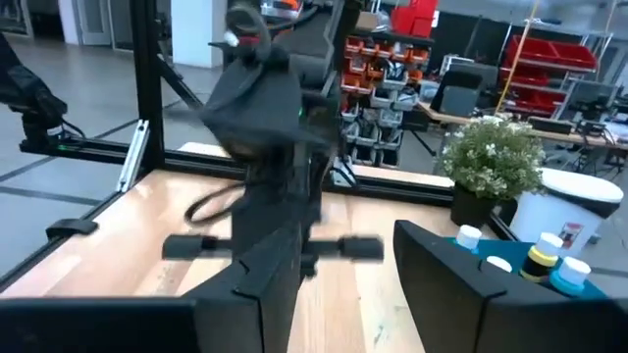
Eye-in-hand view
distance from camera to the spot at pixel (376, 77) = 2.14 m
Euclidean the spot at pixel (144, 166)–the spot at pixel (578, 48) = 5.31 m
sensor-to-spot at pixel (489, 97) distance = 2.37 m
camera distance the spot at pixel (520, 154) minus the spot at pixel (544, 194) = -1.22 m
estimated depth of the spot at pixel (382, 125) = 2.24 m
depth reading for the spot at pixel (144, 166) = 0.67 m
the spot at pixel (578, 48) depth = 4.05 m
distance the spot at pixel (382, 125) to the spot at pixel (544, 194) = 1.05 m
